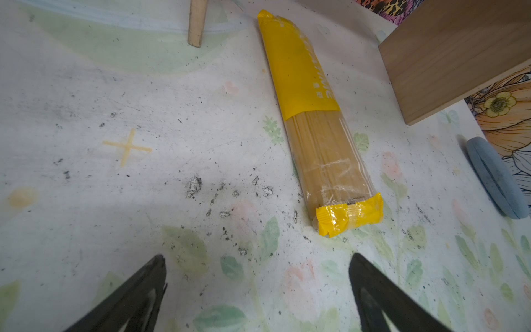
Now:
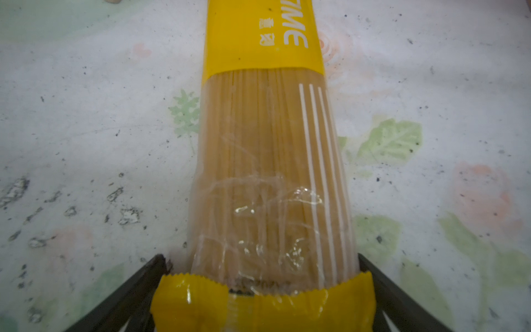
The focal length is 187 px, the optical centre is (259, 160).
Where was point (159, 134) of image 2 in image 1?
[264, 144]
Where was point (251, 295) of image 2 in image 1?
[355, 203]
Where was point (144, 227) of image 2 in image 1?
[277, 196]
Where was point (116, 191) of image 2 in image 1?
[255, 178]
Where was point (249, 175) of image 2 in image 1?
[335, 160]
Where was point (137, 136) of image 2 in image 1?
[253, 145]
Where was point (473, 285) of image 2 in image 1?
[394, 198]
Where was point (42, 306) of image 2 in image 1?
[244, 246]
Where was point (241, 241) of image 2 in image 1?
[342, 186]
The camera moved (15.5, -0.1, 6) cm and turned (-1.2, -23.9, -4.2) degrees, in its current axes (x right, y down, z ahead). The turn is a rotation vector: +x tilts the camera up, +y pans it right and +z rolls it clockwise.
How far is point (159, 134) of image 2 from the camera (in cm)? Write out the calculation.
Match in image 1: (264, 144)
Lens distortion: small
Without the rotation = (264, 144) rotated by (1.2, 23.9, 4.2) degrees = (349, 142)
Disparity in x = 349 - 159 = 190 px
Pixels from centre = 349 - 259 = 90 px
Depth = (focal length * move right - pixels from centre * move ahead) / disparity = (187 * 15.5 - 90 * 6) / 190 = (2898.5 - 540) / 190 = 2358.5 / 190 = 12.4 cm
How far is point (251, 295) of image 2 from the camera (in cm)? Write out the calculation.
Match in image 1: (355, 203)
Lens distortion: small, but non-square pixels can throw off triangulation
Depth ≈ 6.8 cm
